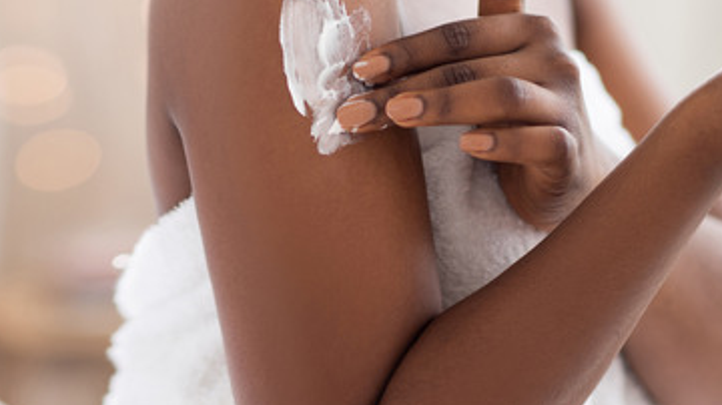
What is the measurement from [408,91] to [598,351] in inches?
6.0

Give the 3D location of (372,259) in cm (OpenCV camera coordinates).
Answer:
(1, 3, 74)

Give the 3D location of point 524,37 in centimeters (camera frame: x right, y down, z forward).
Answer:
(8, -8, 78)

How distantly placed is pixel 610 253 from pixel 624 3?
2110mm

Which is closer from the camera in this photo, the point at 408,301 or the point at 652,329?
the point at 408,301

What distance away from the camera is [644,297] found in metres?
0.74

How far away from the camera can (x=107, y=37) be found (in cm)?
299

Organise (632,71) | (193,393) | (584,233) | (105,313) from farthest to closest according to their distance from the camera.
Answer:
(105,313)
(632,71)
(193,393)
(584,233)

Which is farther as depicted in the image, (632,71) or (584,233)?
(632,71)

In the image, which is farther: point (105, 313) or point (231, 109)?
point (105, 313)

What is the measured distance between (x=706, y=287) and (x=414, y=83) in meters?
0.36

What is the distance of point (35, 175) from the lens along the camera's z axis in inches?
121

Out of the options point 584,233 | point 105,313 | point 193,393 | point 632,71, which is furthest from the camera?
point 105,313

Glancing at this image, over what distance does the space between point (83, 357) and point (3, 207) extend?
1.51 feet

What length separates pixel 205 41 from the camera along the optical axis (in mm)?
766

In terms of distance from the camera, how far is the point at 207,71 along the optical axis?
763 millimetres

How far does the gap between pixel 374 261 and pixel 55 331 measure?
1992 mm

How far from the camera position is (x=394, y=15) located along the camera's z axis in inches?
31.5

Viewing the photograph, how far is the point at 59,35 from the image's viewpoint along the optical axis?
299 cm

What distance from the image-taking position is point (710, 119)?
0.71 meters

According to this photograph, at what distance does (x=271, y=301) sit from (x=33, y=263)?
96.7 inches

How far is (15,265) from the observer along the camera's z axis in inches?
123

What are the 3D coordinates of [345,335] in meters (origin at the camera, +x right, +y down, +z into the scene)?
(-0.01, 0.06, 0.74)
